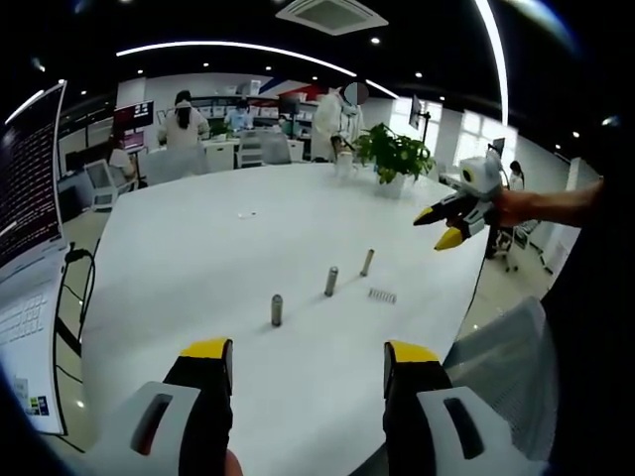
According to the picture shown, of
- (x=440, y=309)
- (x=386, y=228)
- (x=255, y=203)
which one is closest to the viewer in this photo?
(x=440, y=309)

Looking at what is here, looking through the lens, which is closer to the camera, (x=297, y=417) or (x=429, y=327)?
(x=297, y=417)

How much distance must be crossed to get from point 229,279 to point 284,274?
4.08 inches

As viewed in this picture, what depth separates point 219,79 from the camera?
12.431ft

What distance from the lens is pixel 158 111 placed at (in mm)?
3343

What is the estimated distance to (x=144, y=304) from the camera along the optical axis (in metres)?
0.27

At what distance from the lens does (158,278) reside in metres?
0.33

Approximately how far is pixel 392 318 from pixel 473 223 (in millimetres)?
208

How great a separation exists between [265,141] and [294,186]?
2.20m

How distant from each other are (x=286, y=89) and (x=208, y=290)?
6.43m

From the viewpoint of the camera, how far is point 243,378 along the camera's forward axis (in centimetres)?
21.4

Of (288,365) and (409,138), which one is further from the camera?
(409,138)

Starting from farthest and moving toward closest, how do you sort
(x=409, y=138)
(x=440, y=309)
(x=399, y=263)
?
(x=409, y=138) > (x=399, y=263) > (x=440, y=309)

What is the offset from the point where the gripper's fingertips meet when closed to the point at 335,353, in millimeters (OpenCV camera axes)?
(29, 88, 148)

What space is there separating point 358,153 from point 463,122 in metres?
5.22

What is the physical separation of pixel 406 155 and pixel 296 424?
0.94 m

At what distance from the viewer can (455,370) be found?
226mm

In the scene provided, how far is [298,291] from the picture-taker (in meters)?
0.36

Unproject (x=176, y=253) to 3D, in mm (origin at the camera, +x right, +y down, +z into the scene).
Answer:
(-304, 14, 400)

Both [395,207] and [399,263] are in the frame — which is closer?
[399,263]

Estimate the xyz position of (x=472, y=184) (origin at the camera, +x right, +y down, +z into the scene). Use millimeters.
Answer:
(269, -104, 266)

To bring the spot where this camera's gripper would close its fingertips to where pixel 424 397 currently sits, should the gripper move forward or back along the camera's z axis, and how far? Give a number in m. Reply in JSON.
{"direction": "back", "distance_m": 0.062}

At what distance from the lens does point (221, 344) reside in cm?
8.7

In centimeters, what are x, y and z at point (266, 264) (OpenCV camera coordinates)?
(-9.2, 3.4, 41.3)

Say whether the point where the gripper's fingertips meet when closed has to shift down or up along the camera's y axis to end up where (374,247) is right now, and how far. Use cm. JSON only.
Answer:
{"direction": "up", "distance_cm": 5.8}

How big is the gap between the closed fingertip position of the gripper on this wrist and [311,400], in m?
0.15

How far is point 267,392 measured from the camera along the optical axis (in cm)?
20.4
